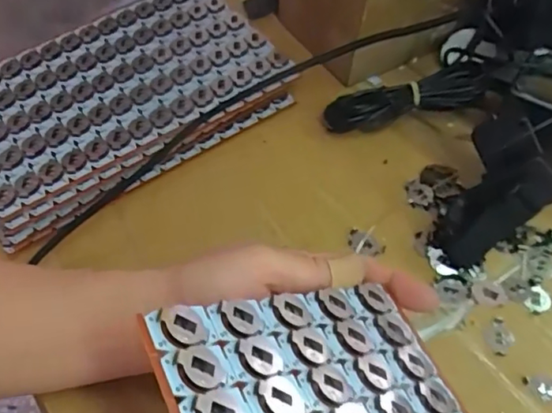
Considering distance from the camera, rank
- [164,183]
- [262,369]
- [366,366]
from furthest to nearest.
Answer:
[164,183] > [366,366] > [262,369]

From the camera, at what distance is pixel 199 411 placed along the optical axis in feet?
0.66

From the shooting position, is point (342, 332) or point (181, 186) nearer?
point (342, 332)

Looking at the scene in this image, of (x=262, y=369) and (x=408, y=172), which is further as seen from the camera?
(x=408, y=172)

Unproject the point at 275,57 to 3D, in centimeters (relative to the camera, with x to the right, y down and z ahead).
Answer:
(-0.2, -11.6, 45.4)

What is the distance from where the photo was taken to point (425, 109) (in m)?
0.45

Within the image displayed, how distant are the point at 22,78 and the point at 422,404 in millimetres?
366

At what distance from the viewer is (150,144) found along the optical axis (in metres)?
0.41

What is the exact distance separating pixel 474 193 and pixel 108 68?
11.15 inches

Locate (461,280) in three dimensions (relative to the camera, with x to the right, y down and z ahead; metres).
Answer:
(0.115, 0.047, 0.385)

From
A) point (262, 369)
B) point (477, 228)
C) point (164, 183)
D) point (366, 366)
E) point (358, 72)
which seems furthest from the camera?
point (358, 72)

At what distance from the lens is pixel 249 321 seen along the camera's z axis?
24.2 cm

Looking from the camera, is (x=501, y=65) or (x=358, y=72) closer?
(x=501, y=65)

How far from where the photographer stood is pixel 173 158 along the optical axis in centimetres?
42.6

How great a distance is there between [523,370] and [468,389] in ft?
0.11

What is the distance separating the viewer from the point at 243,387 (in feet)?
0.73

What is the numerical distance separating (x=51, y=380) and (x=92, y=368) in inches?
1.02

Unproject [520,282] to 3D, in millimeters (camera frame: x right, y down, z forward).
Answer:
(151, 48, 387)

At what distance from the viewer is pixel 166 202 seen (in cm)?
41.8

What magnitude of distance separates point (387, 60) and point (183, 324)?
33.2cm

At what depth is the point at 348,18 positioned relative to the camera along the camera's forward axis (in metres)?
0.44

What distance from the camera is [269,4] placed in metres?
0.53

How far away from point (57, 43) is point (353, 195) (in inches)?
10.59
